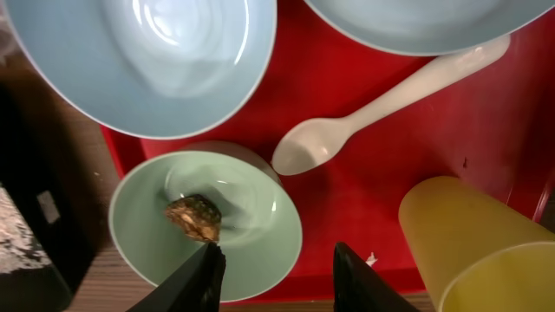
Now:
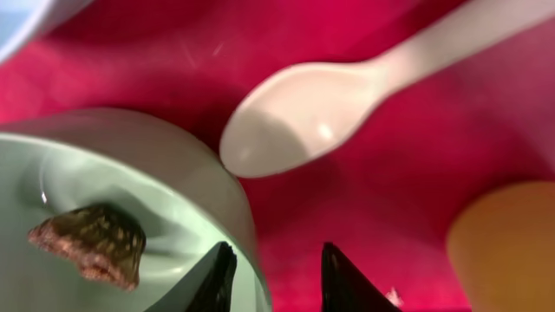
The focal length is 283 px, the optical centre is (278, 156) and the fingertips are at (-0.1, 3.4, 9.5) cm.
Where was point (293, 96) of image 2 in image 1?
[309, 134]
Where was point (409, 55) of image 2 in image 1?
[366, 113]
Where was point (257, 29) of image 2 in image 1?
[290, 102]
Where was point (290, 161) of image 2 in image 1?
[307, 167]
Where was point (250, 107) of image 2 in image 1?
[287, 140]
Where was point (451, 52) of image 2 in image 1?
[387, 110]
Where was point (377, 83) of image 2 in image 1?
[350, 126]
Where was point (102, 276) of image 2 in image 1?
[198, 236]
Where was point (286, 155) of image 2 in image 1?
[305, 163]
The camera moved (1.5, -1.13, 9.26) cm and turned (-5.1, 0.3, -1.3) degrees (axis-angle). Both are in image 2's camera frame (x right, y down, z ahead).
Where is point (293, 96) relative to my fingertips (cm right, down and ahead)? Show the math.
Match in image 1: (309, 134)
Lens distortion: small
With the camera's turn undone = (309, 134) rotated by (5.1, -0.3, 1.3) degrees = (309, 109)
Shift in x = 309 - 293 = 16 px
Pixels from centre = 309 - 278 = 31 px
Depth = (focal length × move right - pixels from centre × move ahead) / shift = (283 × 1.5 - 31 × 9.26) / 16 = (424.5 - 287.06) / 16 = 137.44 / 16 = 8.6 cm
Right of the camera = (x - centre x) × depth / focal length = (293 - 278) × 8.6 / 283 = 0.5 cm
Down from the camera = (y - centre y) × depth / focal length = (96 - 156) × 8.6 / 283 = -1.8 cm
Offset = (right, down, depth) - fingertips = (0.5, -1.8, 8.6) - (-0.1, 3.4, 9.5) = (0.6, -5.2, -0.9) cm
Is that point where the fingertips would close? no
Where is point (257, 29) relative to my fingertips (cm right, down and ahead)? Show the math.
Match in image 1: (290, 102)
Lens distortion: small
With the camera's turn undone = (290, 102) rotated by (5.1, -0.3, 1.3) degrees = (290, 76)
Shift in y = 76 - 29 = 47 px
Pixels from centre = 76 - 156 = -80 px
Depth = (focal length × move down - pixels from centre × move ahead) / shift = (283 × (-1.13) - (-80) × 9.26) / 47 = (-319.79 - (-740.8)) / 47 = 421.01 / 47 = 9.0 cm
Right of the camera = (x - centre x) × depth / focal length = (257 - 278) × 9.0 / 283 = -0.7 cm
Down from the camera = (y - centre y) × depth / focal length = (29 - 156) × 9.0 / 283 = -4.0 cm
Offset = (right, down, depth) - fingertips = (-0.7, -4.0, 9.0) - (-0.1, 3.4, 9.5) = (-0.6, -7.4, -0.5) cm
Is that point where the fingertips would close? no
